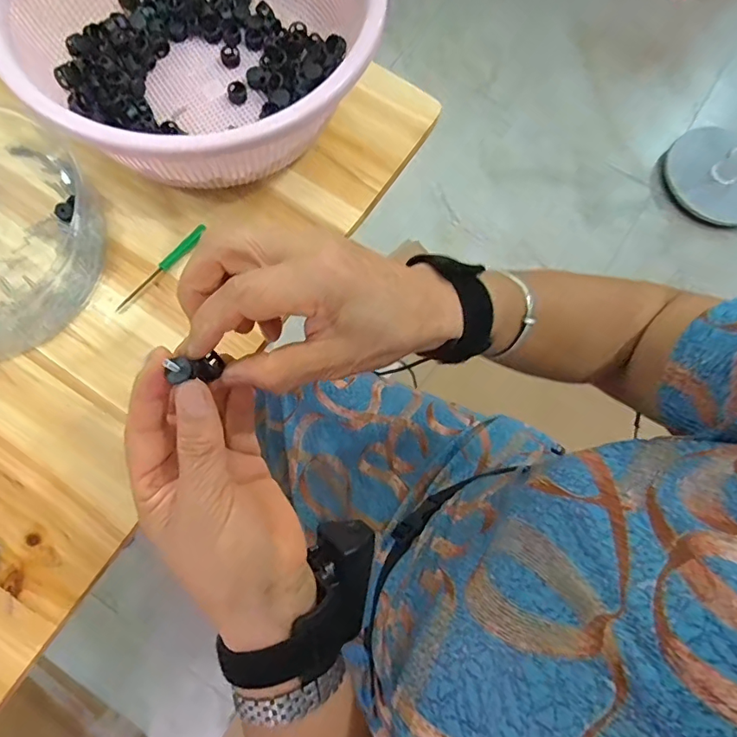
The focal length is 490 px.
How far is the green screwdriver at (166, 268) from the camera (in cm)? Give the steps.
Edges: (118, 312), (205, 227)
Physical span across the view: about 9.8 cm
Span in the image = sqrt((205 - 118)^2 + (312 - 227)^2) = 122 px
Distance from the camera = focal length * physical span / span in the image = 490 * 9.8 / 122 = 39.4 cm
